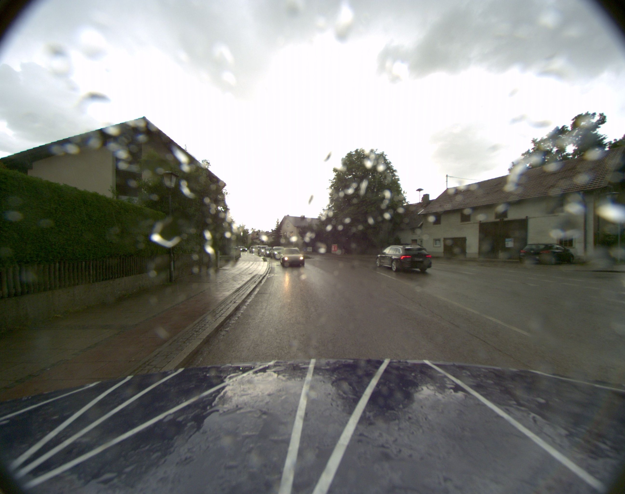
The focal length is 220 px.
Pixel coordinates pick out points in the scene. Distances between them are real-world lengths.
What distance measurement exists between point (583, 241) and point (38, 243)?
27.7m

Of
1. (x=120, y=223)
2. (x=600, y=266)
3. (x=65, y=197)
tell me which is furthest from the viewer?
(x=600, y=266)

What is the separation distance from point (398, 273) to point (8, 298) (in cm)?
1339

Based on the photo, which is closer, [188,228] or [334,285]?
[334,285]

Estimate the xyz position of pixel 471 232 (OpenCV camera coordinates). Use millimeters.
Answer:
(16338, -1747, 22705)

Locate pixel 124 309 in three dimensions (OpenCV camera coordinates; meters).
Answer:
(-4.62, 1.47, 5.35)

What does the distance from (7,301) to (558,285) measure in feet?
48.7

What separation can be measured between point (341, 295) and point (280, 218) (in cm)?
6051

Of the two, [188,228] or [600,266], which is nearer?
[188,228]

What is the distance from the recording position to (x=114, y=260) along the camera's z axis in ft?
18.9

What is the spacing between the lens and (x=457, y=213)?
78.7ft

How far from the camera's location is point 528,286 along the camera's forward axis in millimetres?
8071

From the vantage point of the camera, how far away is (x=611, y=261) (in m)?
15.9

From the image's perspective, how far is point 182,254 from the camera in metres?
9.34

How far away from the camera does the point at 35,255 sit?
4.01 metres

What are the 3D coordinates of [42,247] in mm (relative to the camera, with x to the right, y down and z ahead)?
(-5102, -43, 4128)

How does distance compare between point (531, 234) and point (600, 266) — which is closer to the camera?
point (600, 266)

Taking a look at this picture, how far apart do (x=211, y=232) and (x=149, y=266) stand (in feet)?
20.6

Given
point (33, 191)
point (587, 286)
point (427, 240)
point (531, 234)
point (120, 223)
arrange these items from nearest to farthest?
1. point (33, 191)
2. point (120, 223)
3. point (587, 286)
4. point (531, 234)
5. point (427, 240)

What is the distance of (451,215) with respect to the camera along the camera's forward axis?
24490 millimetres

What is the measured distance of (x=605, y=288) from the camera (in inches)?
296

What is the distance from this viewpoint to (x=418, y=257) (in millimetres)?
10181

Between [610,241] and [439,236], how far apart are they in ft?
39.1
